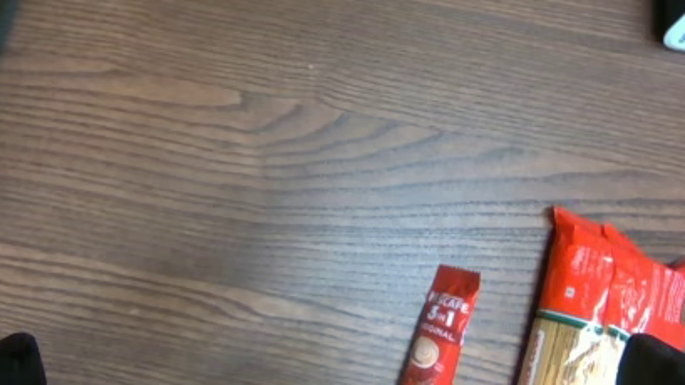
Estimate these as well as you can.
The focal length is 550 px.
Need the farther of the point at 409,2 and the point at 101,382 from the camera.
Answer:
The point at 409,2.
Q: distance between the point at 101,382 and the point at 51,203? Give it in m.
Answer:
0.111 m.
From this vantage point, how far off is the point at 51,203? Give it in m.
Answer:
0.327 m.
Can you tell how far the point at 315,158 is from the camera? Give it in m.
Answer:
0.346 m.
